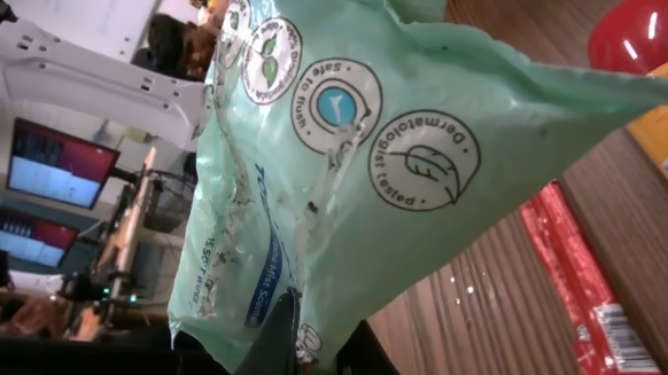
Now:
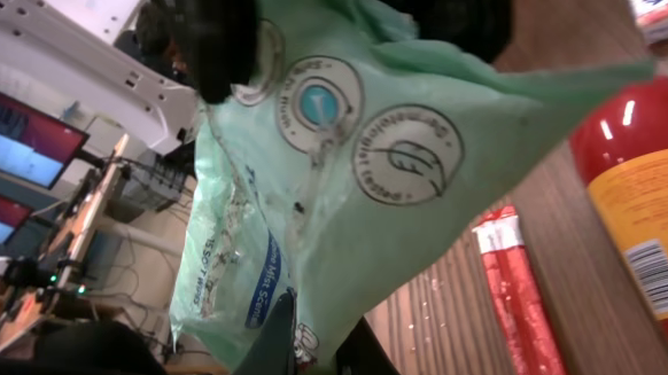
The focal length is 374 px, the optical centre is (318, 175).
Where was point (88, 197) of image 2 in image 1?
[127, 212]
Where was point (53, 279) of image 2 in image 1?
[106, 291]
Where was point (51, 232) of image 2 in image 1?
[97, 250]
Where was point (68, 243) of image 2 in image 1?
[114, 257]
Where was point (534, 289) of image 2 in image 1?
[573, 223]
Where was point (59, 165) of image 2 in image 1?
[96, 185]
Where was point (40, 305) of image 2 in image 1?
[98, 317]
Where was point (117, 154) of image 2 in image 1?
[148, 167]
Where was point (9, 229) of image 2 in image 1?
[60, 252]
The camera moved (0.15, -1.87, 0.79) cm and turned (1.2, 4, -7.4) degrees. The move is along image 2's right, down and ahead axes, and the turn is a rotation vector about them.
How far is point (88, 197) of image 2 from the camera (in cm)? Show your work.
Same point in image 1: (127, 212)
Lens distortion: small
With the camera's turn undone = (127, 212) rotated by (-1.2, -4, 7.4) degrees = (89, 194)
Shift in y = 194 - 197 = -3 px, too small to triangulate
Depth: about 185.3 cm
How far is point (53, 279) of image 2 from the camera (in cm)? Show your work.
Same point in image 1: (106, 291)
Lens distortion: small
With the camera's turn undone = (106, 291) rotated by (-1.2, -4, 7.4) degrees = (54, 274)
Shift in y = 274 - 279 = -5 px, too small to triangulate
Depth: about 146.9 cm
